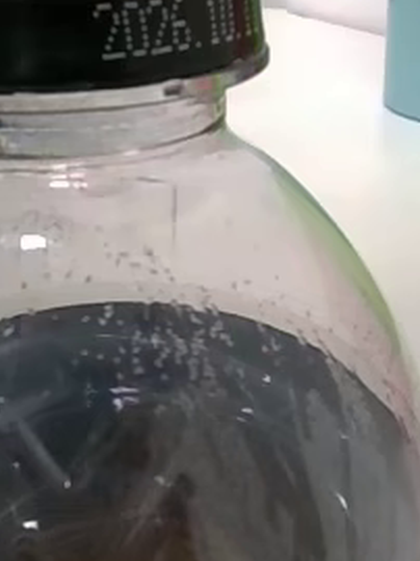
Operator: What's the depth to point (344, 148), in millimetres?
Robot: 572 mm.
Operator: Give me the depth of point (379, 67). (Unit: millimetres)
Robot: 778 mm.
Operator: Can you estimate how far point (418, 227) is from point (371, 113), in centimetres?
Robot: 22.1 cm.
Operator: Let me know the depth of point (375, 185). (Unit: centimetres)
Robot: 50.3 cm.
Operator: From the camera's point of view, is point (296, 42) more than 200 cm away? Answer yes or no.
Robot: No.
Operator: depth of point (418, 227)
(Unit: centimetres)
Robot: 44.6 cm.
